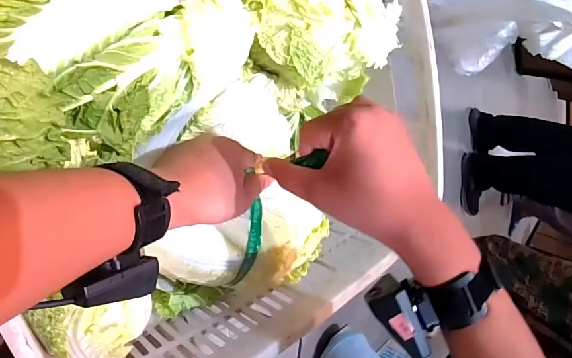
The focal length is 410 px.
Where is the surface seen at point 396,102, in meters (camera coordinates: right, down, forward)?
(0.180, -0.126, 0.631)

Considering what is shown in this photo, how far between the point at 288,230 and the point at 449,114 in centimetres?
134.9

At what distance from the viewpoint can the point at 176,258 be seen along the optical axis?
37.5 centimetres

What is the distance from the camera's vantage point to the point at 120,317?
12.73 inches

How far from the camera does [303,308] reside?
42.7cm

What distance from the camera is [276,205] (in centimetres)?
41.7

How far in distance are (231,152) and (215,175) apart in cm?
4.1

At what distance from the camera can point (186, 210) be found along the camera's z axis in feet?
1.024

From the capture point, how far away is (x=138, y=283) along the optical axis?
0.264 m

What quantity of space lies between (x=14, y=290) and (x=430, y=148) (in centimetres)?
59.2

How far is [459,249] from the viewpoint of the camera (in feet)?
0.854

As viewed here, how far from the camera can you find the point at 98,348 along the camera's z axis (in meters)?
0.312

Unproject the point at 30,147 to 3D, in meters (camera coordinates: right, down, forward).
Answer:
(-0.147, -0.024, 0.204)

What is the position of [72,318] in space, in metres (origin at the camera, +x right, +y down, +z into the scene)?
(-0.169, 0.110, 0.278)

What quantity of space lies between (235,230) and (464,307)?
226mm

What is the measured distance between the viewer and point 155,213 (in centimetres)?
24.3
